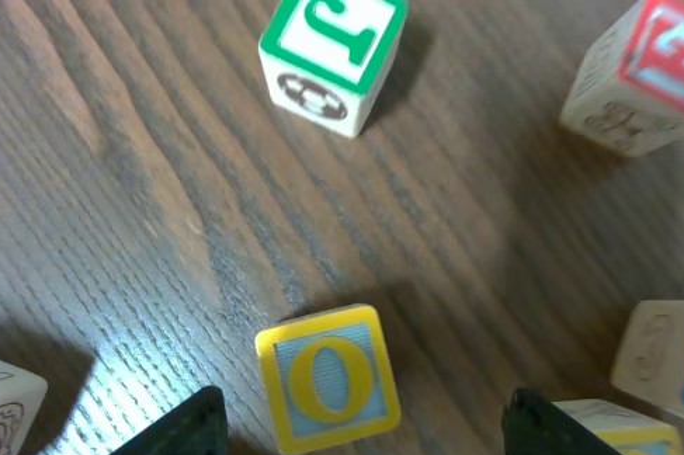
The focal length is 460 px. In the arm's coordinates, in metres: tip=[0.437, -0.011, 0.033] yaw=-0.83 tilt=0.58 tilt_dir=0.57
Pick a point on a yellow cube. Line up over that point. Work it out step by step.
Yellow cube: pixel (642, 437)
Going straight down, the gripper lands at: (353, 403)
Offset right in the picture ~ 0.072 m
Offset up in the picture ~ -0.009 m
Picture right, in the arm's axes = (cos(yaw), sin(yaw)) = (cos(-0.83), sin(-0.83)) = (0.675, -0.738)
Picture up, in the arm's axes = (-sin(yaw), cos(yaw)) = (0.738, 0.675)
Move = offset right * picture right + offset up * picture up = 0.072 * (0.675, -0.738) + (-0.009) * (0.738, 0.675) = (0.042, -0.059) m
Goal = tip + move = (0.437, -0.011) + (0.042, -0.059) = (0.479, -0.070) m
Length of the move = sqrt(0.042**2 + (-0.059)**2) = 0.072 m
Lined up to begin with (within 0.02 m)? 0.072 >= 0.02, so no
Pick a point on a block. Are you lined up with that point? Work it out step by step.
Block: pixel (323, 351)
Going straight down, the gripper lands at: (353, 403)
Offset right in the picture ~ -0.007 m
Offset up in the picture ~ 0.012 m
Picture right, in the arm's axes = (cos(yaw), sin(yaw)) = (cos(-0.83), sin(-0.83)) = (0.675, -0.738)
Picture up, in the arm's axes = (-sin(yaw), cos(yaw)) = (0.738, 0.675)
Move = offset right * picture right + offset up * picture up = -0.007 * (0.675, -0.738) + 0.012 * (0.738, 0.675) = (0.004, 0.013) m
Goal = tip + move = (0.437, -0.011) + (0.004, 0.013) = (0.441, 0.002) m
Length of the move = sqrt(0.004**2 + 0.013**2) = 0.014 m
Lined up (within 0.02 m)? 0.014 < 0.02, so yes
